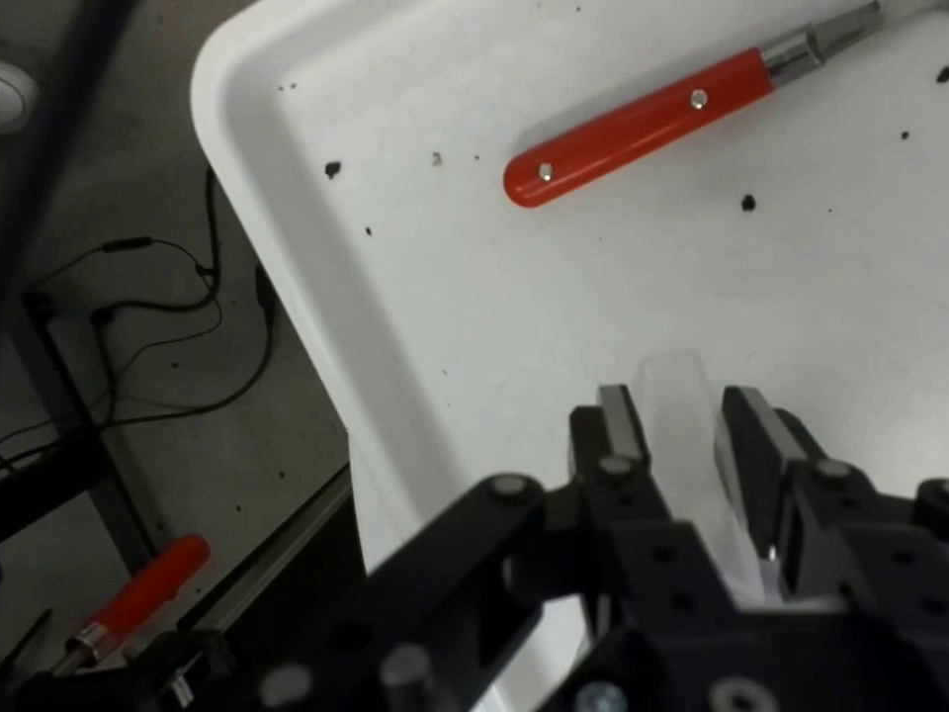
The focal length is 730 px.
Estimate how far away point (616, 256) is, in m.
0.25
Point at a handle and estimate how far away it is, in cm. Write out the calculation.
Pixel: (624, 134)
Endpoints: (506, 191), (765, 67)
Apparent size = √((765 - 506)² + (191 - 67)²) = 287 px
True size ≈ 8.6 cm
Distance = focal length · true size / apparent size = 730 · 8.6 / 287 = 21.9 cm
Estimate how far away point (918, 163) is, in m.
0.21
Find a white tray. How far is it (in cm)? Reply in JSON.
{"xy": [944, 317], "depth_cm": 22.6}
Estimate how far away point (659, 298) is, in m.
0.25
